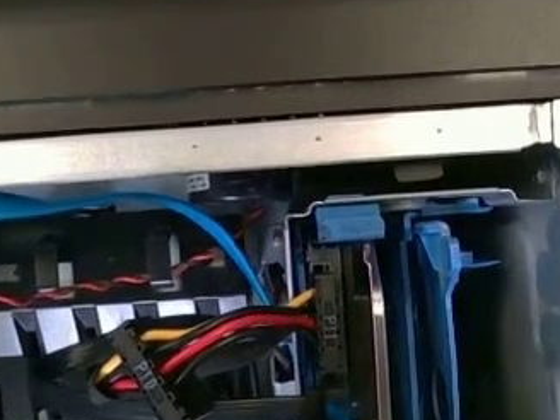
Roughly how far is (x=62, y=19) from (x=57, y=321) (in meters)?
0.111

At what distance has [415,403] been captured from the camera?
0.207 meters

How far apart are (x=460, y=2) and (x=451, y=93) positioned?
2.1cm

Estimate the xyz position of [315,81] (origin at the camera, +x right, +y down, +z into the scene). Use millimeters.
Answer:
(8, -29, 156)

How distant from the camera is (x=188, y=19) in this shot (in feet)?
0.513

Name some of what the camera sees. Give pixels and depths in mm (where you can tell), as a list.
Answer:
- case wall [169, 28]: 156 mm
- disk [371, 338]: 176 mm
- blue data cable [48, 209]

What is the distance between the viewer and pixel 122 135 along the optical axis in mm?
157

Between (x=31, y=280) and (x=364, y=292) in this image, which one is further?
(x=31, y=280)

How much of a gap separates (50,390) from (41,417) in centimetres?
1.1

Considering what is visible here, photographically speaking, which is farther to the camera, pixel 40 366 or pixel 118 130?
pixel 40 366

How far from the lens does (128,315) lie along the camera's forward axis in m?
0.225

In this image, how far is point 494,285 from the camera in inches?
8.17

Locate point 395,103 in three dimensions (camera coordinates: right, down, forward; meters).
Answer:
(0.027, -0.024, 0.157)

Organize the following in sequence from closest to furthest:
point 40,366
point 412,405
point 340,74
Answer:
point 340,74 < point 412,405 < point 40,366

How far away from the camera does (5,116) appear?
6.18 inches

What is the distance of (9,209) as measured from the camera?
16.7 centimetres

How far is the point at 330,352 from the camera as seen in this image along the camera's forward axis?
17.3 centimetres
